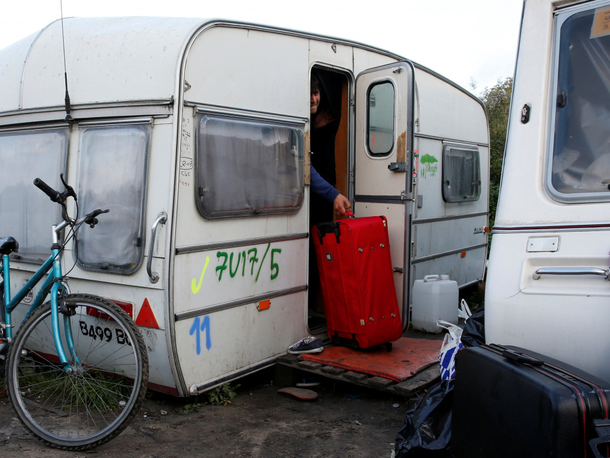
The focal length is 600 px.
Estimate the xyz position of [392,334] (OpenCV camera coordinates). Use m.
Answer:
(0.69, 0.83, 4.75)

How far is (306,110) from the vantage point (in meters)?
4.77

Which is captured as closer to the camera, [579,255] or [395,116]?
[579,255]

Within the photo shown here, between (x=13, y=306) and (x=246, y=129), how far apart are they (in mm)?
2074

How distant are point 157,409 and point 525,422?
112 inches

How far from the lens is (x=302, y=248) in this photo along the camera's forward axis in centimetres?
482

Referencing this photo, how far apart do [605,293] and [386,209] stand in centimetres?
303

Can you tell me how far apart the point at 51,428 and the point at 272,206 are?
82.5 inches

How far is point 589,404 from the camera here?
1.90 meters

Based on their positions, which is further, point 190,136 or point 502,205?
point 190,136

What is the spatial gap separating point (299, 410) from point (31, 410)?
1.78 m

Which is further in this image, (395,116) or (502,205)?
(395,116)

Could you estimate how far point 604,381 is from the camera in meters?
2.05

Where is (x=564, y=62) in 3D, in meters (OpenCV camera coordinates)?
(1.07, -0.69, 2.50)

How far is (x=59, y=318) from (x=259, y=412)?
1625mm

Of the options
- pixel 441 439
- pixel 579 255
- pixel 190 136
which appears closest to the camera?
pixel 579 255

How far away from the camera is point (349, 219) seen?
183 inches

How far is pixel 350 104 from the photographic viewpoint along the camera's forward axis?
528cm

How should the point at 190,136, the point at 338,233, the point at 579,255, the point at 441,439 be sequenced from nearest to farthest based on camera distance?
the point at 579,255 → the point at 441,439 → the point at 190,136 → the point at 338,233

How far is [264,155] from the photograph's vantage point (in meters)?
4.40

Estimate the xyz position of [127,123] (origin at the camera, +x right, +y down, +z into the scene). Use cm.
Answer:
(-116, -69, 392)

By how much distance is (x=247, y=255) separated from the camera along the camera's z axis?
4.32m

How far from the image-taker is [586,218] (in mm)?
2331
